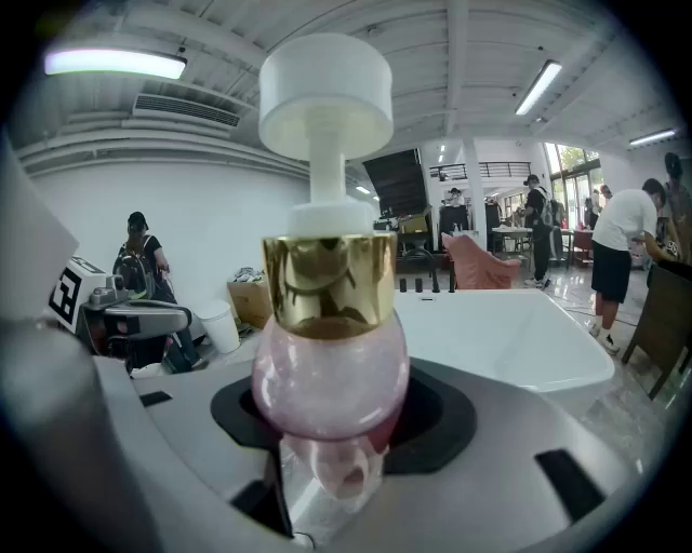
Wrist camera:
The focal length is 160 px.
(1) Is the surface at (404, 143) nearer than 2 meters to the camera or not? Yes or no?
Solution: no
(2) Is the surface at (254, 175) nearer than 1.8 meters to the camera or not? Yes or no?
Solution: no
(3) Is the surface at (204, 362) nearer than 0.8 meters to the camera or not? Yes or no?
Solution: no
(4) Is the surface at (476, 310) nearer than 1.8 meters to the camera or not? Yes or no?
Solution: yes
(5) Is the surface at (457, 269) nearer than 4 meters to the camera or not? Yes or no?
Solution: yes
